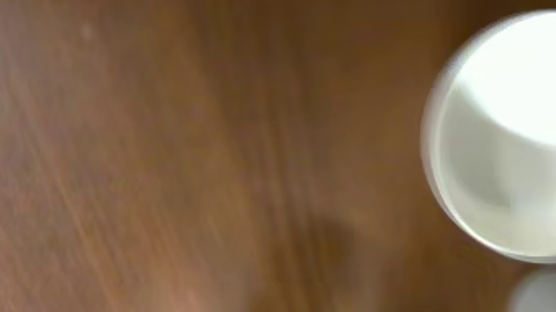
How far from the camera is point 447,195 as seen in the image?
0.835 ft

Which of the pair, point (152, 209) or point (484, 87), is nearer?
point (484, 87)

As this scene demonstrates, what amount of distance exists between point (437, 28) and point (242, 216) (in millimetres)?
152

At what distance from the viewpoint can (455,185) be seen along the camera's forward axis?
271mm

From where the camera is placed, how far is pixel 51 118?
312mm

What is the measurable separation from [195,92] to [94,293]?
13.2 centimetres

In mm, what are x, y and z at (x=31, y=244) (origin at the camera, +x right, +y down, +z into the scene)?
(-138, 50, 324)

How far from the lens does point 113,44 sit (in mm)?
301

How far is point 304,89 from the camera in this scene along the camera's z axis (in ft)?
0.966

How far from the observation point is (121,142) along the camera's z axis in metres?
0.310

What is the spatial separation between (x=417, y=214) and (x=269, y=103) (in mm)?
106

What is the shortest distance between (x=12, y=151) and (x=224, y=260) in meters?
0.132

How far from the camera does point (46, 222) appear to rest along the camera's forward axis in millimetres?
322

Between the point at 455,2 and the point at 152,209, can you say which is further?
the point at 152,209

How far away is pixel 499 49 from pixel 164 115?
0.609 ft

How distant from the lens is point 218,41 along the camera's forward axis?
0.969ft

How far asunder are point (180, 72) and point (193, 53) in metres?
0.013

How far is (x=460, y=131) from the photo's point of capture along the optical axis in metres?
0.284

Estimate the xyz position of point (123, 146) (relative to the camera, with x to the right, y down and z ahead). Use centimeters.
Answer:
(-8.4, -0.5, 31.0)

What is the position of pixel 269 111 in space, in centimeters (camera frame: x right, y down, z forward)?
(-0.4, -2.4, 29.8)
